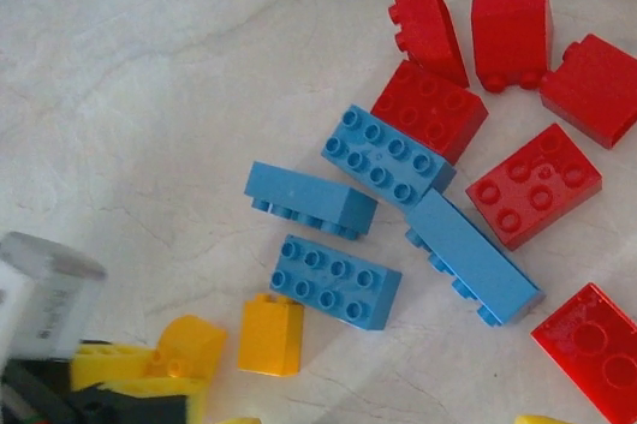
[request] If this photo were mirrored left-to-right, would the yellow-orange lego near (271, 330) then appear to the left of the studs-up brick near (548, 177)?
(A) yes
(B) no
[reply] B
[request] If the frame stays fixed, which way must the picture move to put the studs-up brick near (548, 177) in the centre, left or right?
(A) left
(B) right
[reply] A
